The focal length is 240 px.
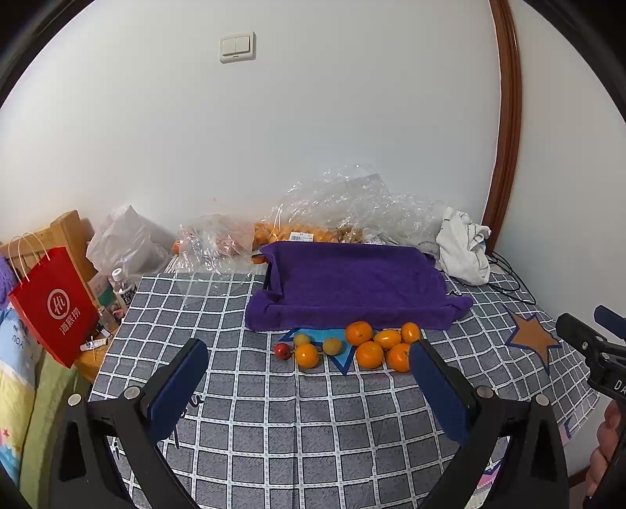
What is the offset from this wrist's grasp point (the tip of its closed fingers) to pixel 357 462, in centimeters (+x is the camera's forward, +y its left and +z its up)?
(7.3, -5.4, -17.8)

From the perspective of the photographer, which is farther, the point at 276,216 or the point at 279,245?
the point at 276,216

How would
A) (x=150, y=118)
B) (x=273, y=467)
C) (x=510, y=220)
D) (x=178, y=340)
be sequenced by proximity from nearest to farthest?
(x=273, y=467), (x=178, y=340), (x=150, y=118), (x=510, y=220)

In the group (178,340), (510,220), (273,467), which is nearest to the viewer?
(273,467)

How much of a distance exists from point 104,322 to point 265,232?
574mm

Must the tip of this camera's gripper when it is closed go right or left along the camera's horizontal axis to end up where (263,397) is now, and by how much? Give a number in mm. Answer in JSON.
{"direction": "left", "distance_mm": 57}

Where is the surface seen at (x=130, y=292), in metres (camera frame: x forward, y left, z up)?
(0.441, 0.412, -0.046)

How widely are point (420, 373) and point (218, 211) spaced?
648 mm

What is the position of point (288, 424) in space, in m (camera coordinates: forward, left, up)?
(0.242, 0.024, -0.179)

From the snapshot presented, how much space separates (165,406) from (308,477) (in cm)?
22.1

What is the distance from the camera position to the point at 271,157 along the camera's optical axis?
1.822 feet

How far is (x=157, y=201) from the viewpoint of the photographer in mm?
589

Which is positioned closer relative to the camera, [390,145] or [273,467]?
[273,467]

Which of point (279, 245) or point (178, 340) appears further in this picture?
point (279, 245)

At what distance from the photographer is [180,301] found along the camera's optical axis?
1.338ft

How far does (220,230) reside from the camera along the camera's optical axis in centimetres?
49.9

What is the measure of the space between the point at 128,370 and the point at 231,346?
0.577 feet

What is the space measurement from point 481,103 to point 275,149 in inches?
25.40

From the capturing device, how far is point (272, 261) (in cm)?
45.2

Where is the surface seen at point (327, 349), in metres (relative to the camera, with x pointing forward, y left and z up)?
(0.327, -0.026, -0.109)

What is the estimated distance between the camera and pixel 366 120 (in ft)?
1.670

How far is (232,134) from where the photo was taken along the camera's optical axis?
51.3 centimetres

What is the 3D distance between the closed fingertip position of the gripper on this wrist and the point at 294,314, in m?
0.236

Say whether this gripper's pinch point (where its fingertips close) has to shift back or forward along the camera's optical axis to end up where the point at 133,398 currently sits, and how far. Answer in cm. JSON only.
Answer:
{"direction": "back", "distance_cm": 7.3}

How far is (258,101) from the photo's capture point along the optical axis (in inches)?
18.49

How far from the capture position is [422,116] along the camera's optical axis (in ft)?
1.627

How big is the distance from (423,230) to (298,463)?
60.4cm
